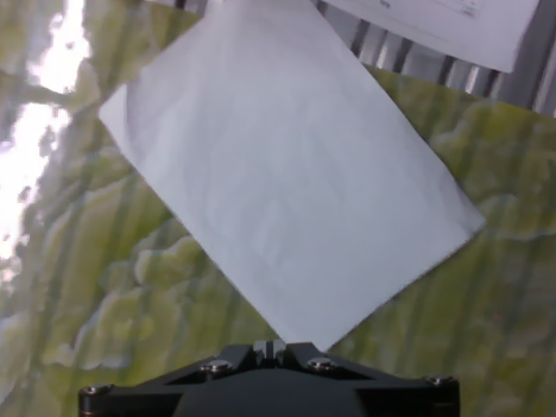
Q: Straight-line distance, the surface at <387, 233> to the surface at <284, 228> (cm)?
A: about 9.0cm
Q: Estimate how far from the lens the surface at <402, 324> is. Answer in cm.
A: about 47.2cm
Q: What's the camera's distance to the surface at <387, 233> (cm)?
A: about 46.6cm
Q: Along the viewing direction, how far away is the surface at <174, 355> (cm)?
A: about 48.3cm
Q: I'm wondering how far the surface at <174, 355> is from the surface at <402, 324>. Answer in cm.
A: about 20.4cm
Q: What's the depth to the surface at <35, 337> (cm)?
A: about 48.7cm
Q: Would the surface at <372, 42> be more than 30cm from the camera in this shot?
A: yes
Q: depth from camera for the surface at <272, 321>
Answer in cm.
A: about 47.6cm
